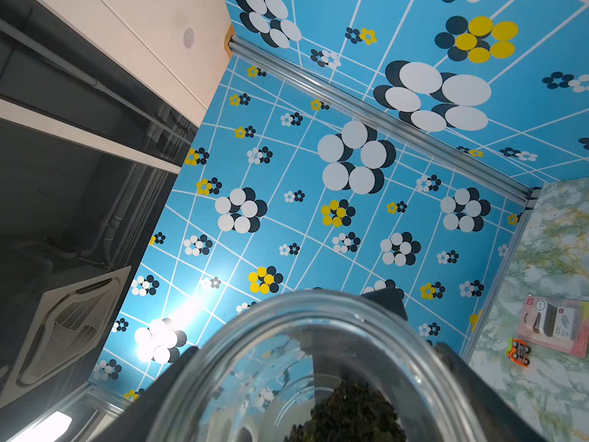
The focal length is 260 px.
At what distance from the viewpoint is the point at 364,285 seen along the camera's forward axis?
0.762 m

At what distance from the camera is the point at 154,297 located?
0.802 meters

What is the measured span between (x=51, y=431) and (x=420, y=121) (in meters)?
1.172

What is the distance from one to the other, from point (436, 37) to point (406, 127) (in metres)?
0.298

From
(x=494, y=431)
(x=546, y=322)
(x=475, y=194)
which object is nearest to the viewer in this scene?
(x=494, y=431)

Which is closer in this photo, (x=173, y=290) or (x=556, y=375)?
(x=556, y=375)

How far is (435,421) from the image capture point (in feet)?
0.247

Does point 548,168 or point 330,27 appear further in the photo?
point 548,168

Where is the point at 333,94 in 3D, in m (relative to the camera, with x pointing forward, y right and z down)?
(0.736, 0.117, -0.347)

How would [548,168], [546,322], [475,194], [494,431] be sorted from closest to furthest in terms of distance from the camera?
1. [494,431]
2. [546,322]
3. [548,168]
4. [475,194]

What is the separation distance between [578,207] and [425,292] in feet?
1.280

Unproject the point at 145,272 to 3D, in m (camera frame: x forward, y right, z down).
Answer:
(0.801, -0.451, 0.146)

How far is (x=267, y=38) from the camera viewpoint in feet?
2.245

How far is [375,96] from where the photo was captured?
674 millimetres

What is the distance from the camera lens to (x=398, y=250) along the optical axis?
753 millimetres

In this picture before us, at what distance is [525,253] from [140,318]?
1077 millimetres

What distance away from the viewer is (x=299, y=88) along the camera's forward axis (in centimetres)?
75.9

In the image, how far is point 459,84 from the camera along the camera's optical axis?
0.498 meters

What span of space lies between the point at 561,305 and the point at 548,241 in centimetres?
14.9

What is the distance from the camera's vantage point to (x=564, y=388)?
16.90 inches

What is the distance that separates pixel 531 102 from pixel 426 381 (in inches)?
23.67

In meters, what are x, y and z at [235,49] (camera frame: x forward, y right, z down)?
(0.752, -0.173, -0.477)

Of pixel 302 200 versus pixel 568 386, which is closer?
pixel 568 386
